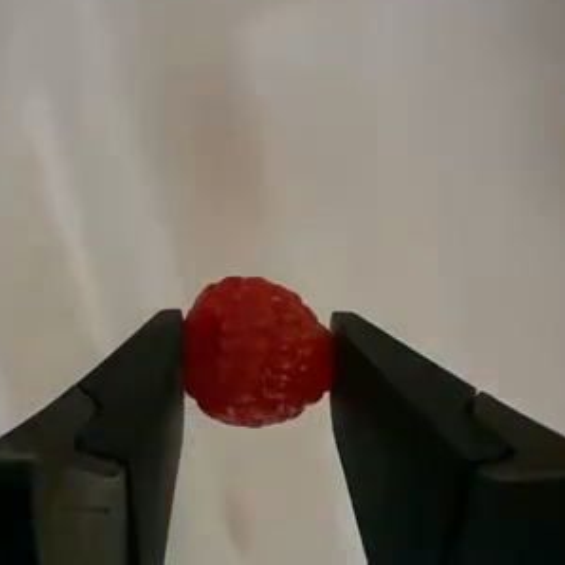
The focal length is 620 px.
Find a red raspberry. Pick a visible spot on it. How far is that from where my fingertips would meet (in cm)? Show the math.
Where the fingertips would meet: pixel (257, 337), depth ≈ 11.0 cm
Red raspberry: pixel (256, 338), depth ≈ 9.6 cm
Forward = object depth - fingertip depth = 9.6 - 11.0 = -1.4 cm
Right of the fingertips ≈ -0.1 cm
Down from the fingertips ≈ -0.2 cm
Total distance = sqrt(forward^2 + right^2 + down^2) = sqrt((-1.4)^2 + (-0.1)^2 + (-0.2)^2) = 1.4 cm
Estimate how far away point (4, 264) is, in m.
0.268
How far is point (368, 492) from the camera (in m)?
0.083
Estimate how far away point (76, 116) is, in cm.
25.2
